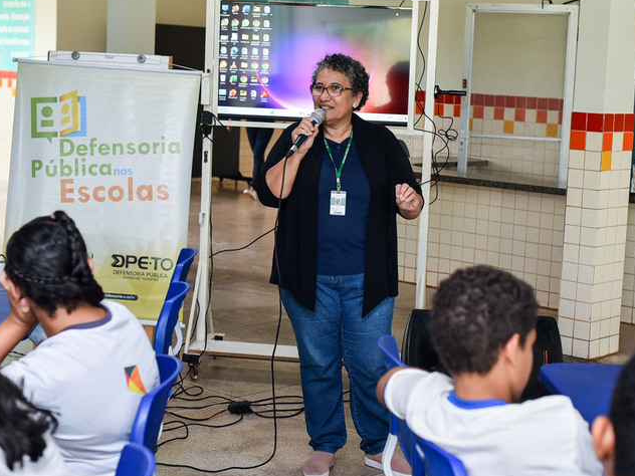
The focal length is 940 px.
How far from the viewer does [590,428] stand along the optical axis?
6.86 feet

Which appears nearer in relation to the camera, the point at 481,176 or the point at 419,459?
the point at 419,459

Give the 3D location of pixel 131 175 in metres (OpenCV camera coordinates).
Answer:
(-0.82, -0.28, 4.16)

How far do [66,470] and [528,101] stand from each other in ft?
19.8

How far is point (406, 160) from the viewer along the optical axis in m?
3.34

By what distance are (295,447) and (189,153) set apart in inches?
54.8

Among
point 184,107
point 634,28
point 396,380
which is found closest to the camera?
point 396,380

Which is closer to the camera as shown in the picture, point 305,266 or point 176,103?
point 305,266

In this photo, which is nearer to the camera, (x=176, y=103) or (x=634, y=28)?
(x=176, y=103)

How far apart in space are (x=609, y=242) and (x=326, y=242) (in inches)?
95.2

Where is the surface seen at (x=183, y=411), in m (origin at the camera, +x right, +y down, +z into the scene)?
(-0.58, 0.75, 4.09)

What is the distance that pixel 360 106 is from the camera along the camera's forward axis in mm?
3346

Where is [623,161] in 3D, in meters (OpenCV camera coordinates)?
(1.67, -0.42, 5.12)

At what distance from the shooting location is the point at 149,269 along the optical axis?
4.21 metres

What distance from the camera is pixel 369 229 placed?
327 centimetres

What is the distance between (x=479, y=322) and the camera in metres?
1.76

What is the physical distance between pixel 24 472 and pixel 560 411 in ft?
2.99

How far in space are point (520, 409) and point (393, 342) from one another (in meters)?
0.71

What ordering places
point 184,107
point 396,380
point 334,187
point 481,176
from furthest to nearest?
point 481,176 > point 184,107 > point 334,187 > point 396,380

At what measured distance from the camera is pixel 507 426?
1.70m

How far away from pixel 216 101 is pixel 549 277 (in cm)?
280

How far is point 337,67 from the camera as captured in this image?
10.5 ft

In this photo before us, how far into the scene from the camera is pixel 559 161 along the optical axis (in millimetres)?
6785
